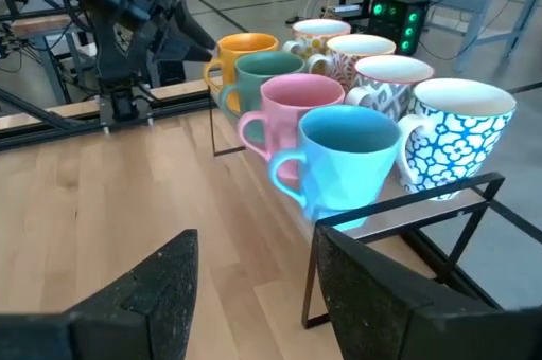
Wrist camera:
Prompt: If the gripper must move away from the mug at pixel (344, 154), should it shift right or left in this view?
Response: Left

Prompt: In OpenGL-style texture coordinates with v = 0 at the bottom of the image, which has the smaller v, the cup at pixel (294, 93) or the handle at pixel (287, 155)?
Response: The handle

